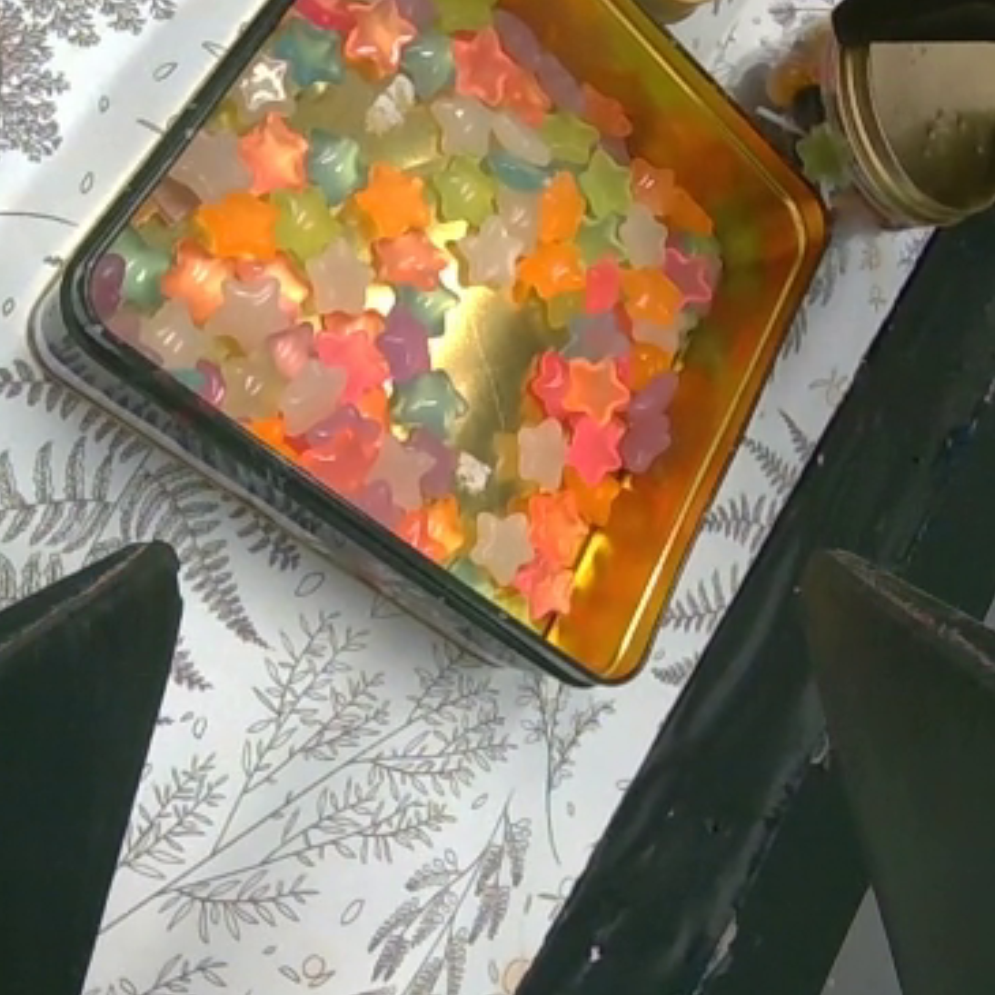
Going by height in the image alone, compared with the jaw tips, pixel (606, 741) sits lower.
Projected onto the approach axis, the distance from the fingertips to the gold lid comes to 22.5 cm.
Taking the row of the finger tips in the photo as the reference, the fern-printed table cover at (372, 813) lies below it.
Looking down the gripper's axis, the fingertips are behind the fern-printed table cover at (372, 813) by 2.8 cm.
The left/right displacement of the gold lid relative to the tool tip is 14.1 cm to the right.
